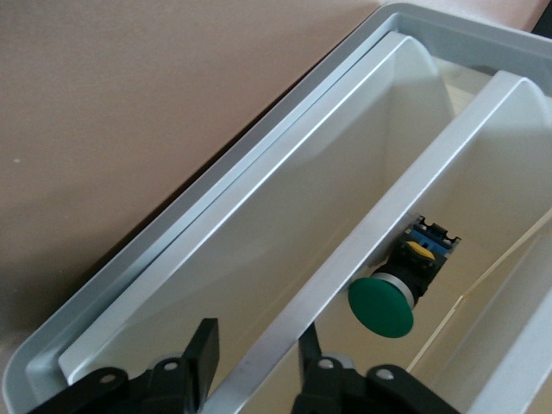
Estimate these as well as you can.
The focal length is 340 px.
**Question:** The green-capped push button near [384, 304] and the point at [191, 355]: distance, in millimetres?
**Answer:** 118 millimetres

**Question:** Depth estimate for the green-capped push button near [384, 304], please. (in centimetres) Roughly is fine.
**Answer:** 20 centimetres

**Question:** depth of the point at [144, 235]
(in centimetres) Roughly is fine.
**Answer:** 16 centimetres

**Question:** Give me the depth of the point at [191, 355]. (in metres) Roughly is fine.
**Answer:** 0.13 metres

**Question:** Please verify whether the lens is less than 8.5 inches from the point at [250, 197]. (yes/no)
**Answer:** Yes

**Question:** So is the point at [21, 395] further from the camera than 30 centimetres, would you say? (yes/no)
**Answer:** No

